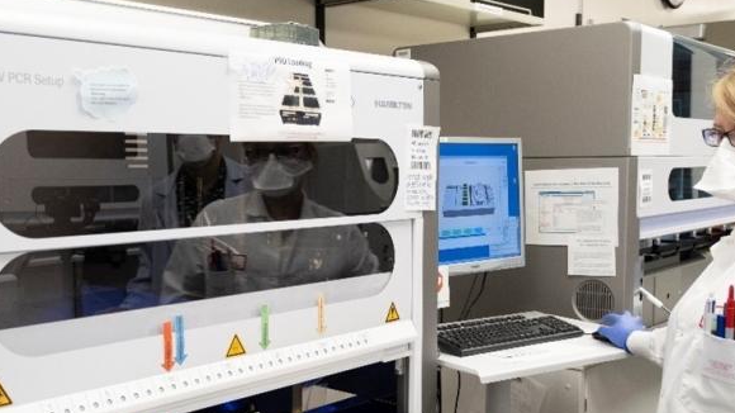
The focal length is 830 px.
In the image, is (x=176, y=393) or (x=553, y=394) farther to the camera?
(x=553, y=394)

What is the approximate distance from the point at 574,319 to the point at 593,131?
0.54 metres

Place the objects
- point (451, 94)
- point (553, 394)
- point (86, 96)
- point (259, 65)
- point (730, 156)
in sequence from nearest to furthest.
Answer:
1. point (86, 96)
2. point (259, 65)
3. point (730, 156)
4. point (553, 394)
5. point (451, 94)

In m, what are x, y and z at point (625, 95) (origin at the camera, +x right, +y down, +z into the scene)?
(0.70, -0.30, 2.34)

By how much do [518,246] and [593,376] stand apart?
0.41 metres

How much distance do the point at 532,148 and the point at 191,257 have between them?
1.45 metres

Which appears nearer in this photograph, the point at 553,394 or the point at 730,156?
the point at 730,156

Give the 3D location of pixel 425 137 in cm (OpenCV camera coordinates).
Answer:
(11, -13, 158)

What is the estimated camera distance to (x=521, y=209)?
236cm

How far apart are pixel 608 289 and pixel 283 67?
1445mm

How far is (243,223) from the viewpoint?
51.2 inches

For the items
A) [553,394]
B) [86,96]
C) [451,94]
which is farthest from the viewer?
[451,94]

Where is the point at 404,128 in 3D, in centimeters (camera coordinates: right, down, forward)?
(7, -14, 155)

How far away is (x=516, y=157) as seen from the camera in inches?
92.5

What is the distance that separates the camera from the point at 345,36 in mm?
2745

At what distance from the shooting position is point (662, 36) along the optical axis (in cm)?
248

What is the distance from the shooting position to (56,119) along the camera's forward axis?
103cm

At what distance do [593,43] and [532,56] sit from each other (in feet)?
0.58

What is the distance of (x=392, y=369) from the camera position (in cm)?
165

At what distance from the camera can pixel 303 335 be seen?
139 centimetres

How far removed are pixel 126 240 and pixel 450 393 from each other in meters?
1.64

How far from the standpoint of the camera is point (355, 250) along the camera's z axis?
61.2 inches
